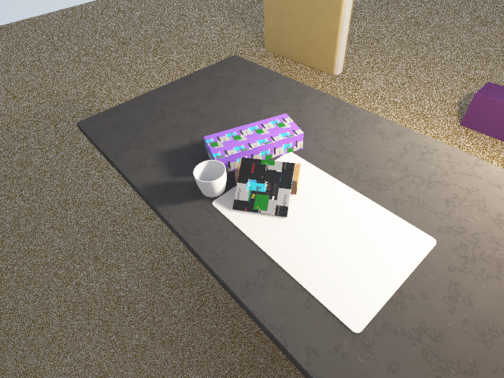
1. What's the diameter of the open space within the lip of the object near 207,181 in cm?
7
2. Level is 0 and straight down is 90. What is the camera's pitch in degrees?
46
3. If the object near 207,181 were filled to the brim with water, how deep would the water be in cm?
5
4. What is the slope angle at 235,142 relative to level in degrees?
0
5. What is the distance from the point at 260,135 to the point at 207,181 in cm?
17
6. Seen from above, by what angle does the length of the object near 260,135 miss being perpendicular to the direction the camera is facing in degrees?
22
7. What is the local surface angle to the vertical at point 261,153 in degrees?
0
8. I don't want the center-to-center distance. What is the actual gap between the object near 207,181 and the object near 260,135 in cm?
1
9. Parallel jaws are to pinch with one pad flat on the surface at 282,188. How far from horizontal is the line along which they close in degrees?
59
